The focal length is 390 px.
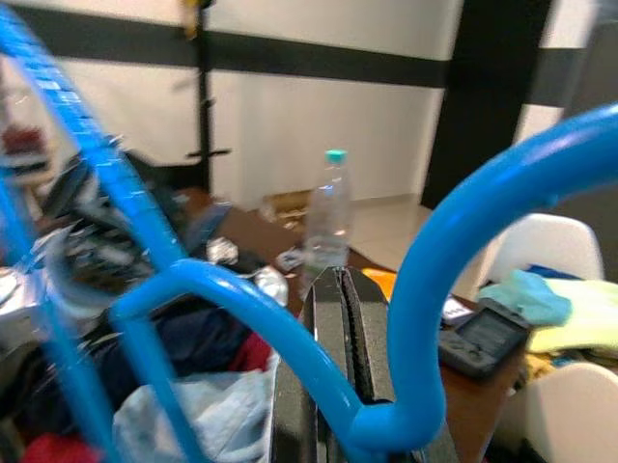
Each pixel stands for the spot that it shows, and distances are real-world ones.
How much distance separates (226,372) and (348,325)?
366 millimetres

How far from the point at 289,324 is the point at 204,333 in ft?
1.246

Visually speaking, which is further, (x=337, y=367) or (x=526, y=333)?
(x=526, y=333)

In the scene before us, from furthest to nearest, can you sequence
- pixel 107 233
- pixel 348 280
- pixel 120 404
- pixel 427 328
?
pixel 120 404, pixel 107 233, pixel 348 280, pixel 427 328

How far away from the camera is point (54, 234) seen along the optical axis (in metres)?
0.274

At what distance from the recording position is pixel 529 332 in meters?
0.605

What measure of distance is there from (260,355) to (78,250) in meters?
0.212

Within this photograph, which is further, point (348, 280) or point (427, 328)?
point (348, 280)

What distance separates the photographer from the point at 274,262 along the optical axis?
0.770 m

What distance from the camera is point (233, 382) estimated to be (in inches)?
14.89

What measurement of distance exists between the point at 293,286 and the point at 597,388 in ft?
1.588

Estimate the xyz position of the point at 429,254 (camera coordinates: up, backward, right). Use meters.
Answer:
(-0.004, -0.056, 0.017)

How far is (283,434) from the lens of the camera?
64 millimetres

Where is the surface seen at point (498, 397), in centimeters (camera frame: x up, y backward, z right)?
(-21.8, -49.6, 24.1)

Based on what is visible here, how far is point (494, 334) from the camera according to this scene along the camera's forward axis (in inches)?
23.22

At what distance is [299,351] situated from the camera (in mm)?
63

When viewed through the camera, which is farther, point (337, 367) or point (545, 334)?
point (545, 334)

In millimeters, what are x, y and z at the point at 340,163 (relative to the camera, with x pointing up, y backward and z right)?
(98, -607, 48)

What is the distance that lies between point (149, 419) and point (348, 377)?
0.362m

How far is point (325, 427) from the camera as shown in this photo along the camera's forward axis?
0.063m

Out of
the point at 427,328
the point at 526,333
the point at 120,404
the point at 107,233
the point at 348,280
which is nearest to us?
the point at 427,328

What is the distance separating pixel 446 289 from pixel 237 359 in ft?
1.313

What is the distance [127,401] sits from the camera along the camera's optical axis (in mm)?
379
